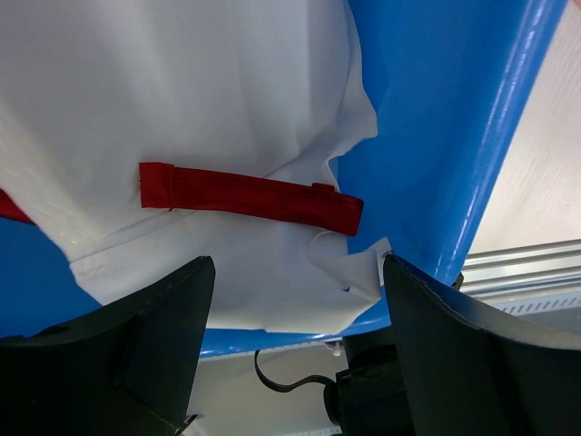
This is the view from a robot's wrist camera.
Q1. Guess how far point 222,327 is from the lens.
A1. About 0.155 m from the camera.

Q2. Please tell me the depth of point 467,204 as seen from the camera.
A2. Looks like 0.116 m.

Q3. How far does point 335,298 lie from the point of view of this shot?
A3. 0.151 m.

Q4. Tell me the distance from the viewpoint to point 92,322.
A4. Point 92,322 sits about 0.078 m away.

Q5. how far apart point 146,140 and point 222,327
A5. Around 0.084 m.

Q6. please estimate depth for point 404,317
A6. 0.119 m from the camera.

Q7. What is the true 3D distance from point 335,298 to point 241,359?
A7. About 0.342 m.

